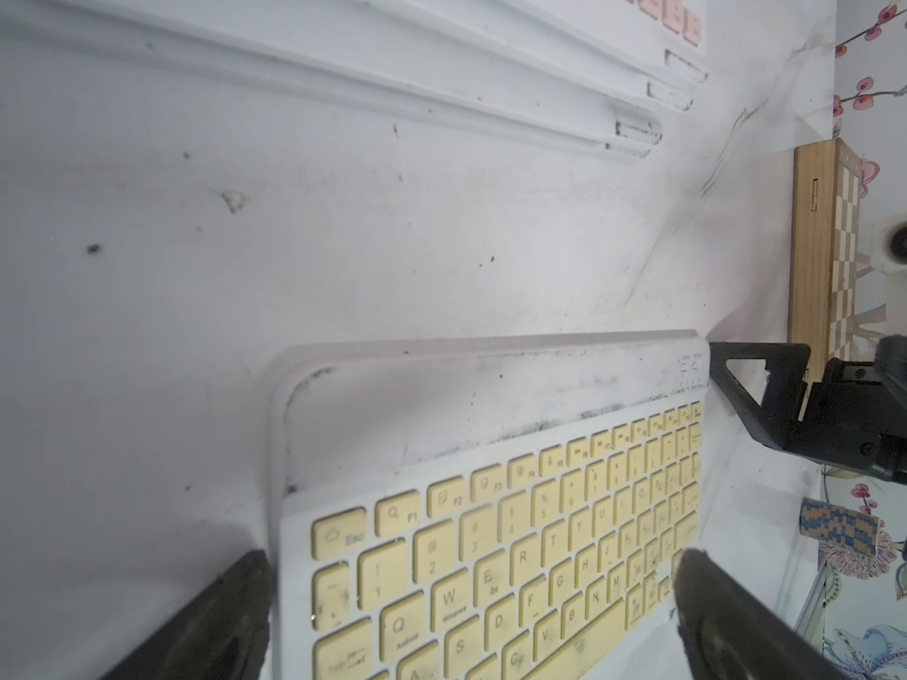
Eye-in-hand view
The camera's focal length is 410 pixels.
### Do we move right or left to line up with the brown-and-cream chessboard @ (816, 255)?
Right

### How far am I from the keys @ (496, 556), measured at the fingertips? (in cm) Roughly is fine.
5 centimetres

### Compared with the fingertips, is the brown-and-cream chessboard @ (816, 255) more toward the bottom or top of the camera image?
Top

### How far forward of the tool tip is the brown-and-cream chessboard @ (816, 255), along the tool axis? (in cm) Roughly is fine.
29 centimetres

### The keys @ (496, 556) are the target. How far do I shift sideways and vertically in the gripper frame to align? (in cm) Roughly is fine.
Right by 1 centimetre / down by 3 centimetres

